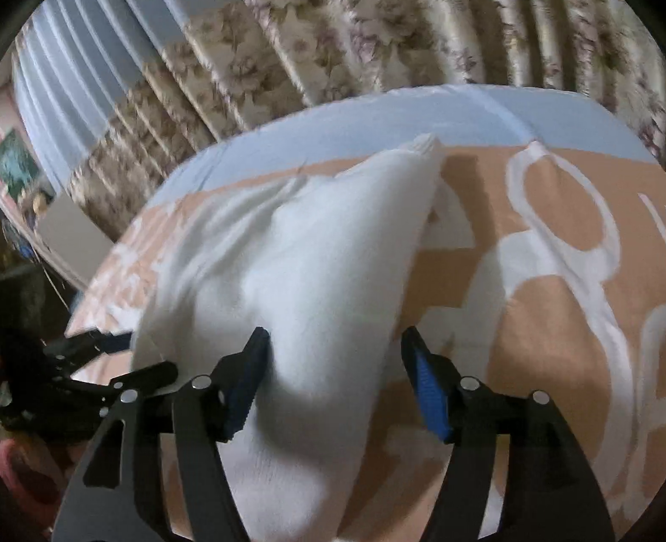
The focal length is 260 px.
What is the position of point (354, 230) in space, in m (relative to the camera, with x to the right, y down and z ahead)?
(0.011, -0.020, 0.129)

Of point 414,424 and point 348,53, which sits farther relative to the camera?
point 348,53

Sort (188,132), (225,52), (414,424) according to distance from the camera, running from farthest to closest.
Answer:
(188,132), (225,52), (414,424)

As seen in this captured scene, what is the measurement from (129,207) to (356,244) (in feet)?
6.230

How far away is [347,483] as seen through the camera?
85 millimetres

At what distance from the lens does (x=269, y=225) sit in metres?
0.184

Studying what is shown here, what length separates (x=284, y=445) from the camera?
0.088 metres

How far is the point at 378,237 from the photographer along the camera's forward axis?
12.7 cm

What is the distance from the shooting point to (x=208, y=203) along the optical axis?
219 millimetres

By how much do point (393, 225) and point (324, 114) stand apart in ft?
1.318

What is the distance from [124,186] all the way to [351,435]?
1885 mm

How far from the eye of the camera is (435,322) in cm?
14.3

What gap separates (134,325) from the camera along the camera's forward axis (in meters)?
0.264

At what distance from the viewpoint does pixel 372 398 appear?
0.319ft

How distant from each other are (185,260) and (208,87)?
835mm

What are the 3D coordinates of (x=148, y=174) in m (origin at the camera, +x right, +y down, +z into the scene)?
(-0.993, -0.514, 1.089)

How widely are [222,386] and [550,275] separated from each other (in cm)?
18.4

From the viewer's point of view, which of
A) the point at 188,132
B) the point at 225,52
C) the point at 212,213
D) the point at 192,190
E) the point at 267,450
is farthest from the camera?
the point at 188,132

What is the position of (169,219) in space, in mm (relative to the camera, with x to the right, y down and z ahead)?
(-309, -96, 422)

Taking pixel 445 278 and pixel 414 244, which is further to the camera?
pixel 445 278

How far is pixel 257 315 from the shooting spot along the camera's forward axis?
5.27 inches

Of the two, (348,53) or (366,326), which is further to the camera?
(348,53)

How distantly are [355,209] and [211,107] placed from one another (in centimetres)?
88.3
